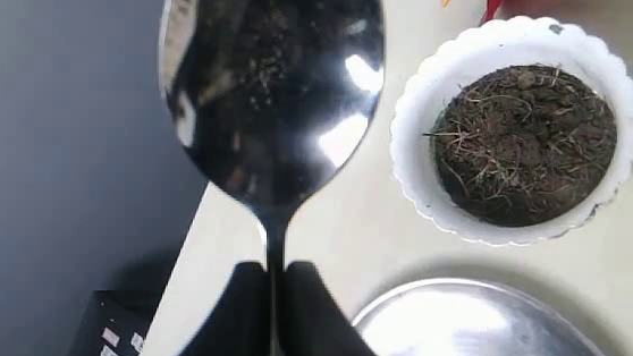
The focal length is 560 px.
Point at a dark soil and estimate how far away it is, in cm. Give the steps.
Position in the image: (525, 138)
Endpoints: (465, 210), (580, 81)
Span in the image = sqrt((580 - 465)**2 + (210 - 81)**2) = 173 px
Actual span ~ 9.3 cm
Depth = focal length * actual span / span in the image = 560 * 9.3 / 173 = 30.1 cm
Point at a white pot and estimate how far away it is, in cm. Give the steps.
Position in the image: (521, 40)
Endpoints: (512, 19), (512, 244)
Span in the image = 244 - 19 = 225 px
Actual span ~ 12.3 cm
Depth = focal length * actual span / span in the image = 560 * 12.3 / 225 = 30.6 cm
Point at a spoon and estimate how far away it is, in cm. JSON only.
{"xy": [271, 51], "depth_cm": 10.5}
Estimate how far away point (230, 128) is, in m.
0.108
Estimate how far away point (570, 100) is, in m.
0.309
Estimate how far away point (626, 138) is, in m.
0.265
